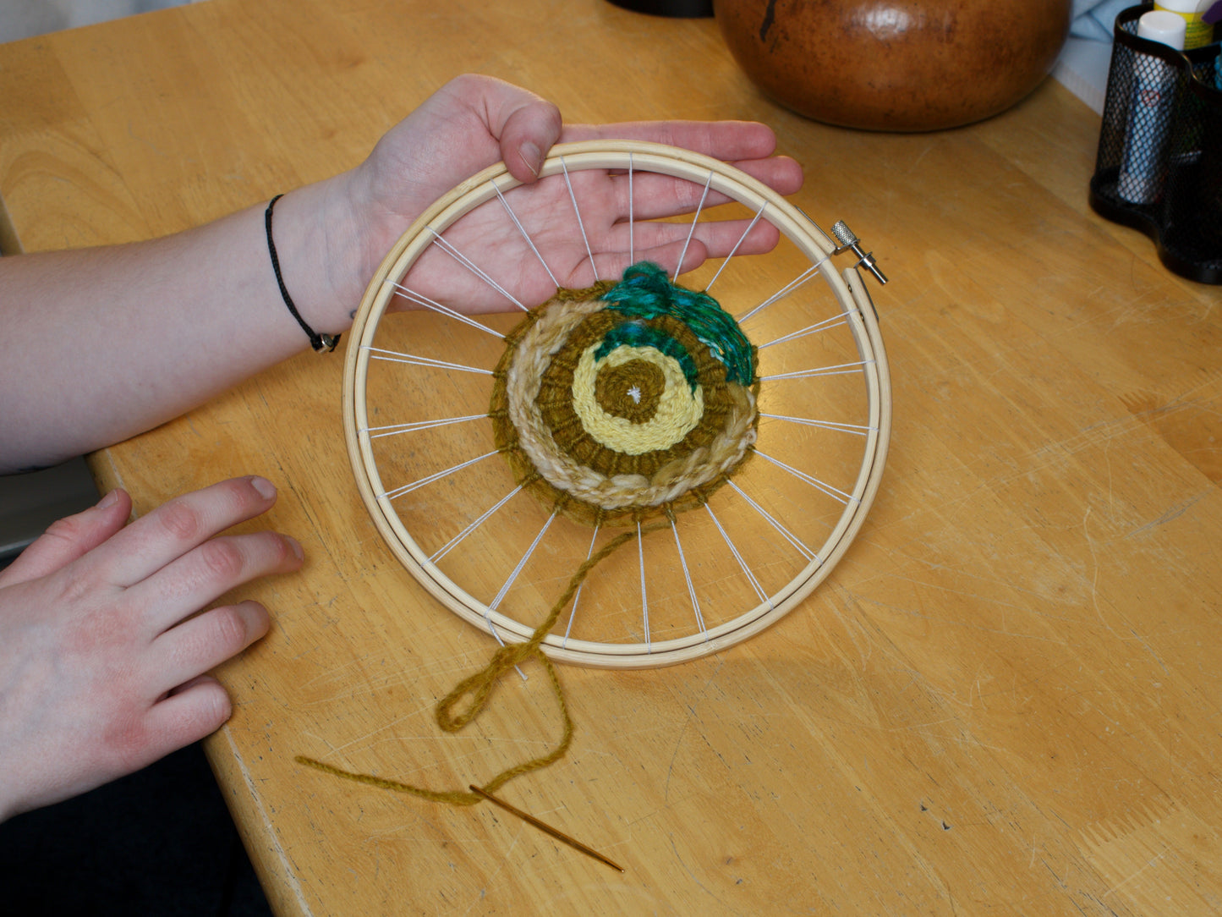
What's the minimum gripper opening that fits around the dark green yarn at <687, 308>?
2.6 cm
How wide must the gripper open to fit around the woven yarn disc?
10.1 cm, roughly.
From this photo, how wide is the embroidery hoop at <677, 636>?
19.9 cm wide.
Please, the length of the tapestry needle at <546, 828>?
5.9 cm.
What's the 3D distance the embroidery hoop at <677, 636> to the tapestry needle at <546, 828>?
Close to 9.1 cm.
